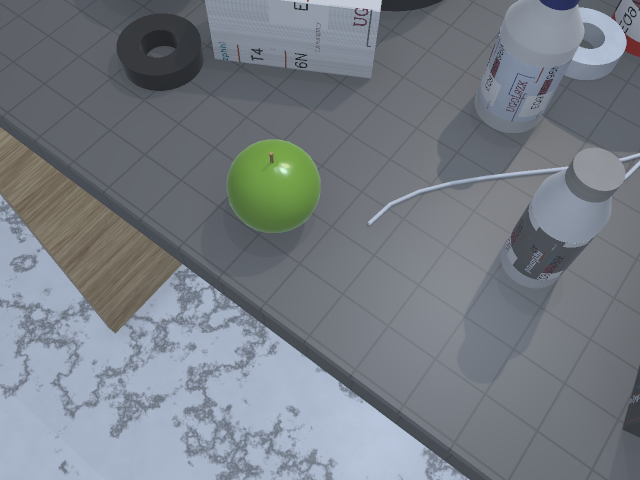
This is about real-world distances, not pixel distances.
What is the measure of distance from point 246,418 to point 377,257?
796 millimetres

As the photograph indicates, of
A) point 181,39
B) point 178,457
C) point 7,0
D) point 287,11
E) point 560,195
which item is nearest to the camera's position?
point 560,195

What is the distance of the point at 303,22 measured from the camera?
19.83 inches

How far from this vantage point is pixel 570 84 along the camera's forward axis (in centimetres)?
55.3

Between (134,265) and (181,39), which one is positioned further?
(134,265)

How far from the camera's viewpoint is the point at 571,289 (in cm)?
46.2

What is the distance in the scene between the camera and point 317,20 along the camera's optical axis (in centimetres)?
50.0

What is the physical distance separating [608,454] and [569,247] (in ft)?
0.451

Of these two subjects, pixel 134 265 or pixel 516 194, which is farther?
pixel 134 265

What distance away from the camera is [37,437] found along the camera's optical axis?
45.31 inches

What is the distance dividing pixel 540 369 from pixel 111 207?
34.8 centimetres

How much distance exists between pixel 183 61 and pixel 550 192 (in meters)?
0.318

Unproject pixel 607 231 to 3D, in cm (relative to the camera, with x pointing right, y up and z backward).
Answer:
(22.2, 0.7, -48.5)

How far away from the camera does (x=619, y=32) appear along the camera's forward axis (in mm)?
557

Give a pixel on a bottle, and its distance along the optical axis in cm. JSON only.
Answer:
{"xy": [562, 218], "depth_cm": 38.4}

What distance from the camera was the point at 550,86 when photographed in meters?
0.480

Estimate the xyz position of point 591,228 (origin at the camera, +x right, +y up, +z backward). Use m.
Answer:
(0.166, 0.007, -0.384)

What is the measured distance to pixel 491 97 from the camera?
19.93 inches
